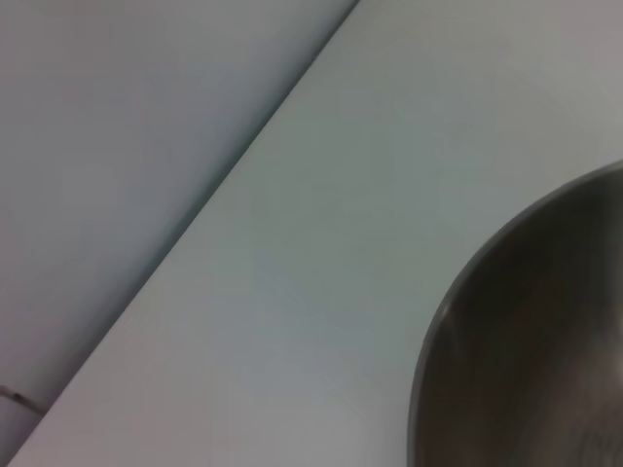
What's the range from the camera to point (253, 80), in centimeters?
~39.4 centimeters
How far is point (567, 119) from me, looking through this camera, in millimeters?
~337 millimeters
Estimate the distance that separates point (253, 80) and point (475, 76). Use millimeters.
~143 millimeters
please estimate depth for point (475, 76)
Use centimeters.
~37.6 centimeters
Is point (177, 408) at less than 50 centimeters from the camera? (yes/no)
Yes
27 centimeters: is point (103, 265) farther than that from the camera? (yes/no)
Yes
